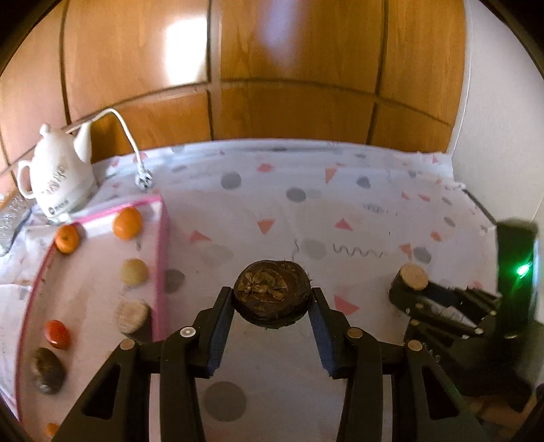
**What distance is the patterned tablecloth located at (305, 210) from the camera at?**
28.4 cm

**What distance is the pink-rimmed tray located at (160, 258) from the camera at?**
17.7 cm

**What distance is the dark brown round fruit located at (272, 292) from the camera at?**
10.9 cm

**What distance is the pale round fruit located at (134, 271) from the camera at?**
16.3 cm

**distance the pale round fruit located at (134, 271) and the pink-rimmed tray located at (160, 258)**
2.9 cm

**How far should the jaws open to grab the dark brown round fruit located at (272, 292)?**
4.3 cm

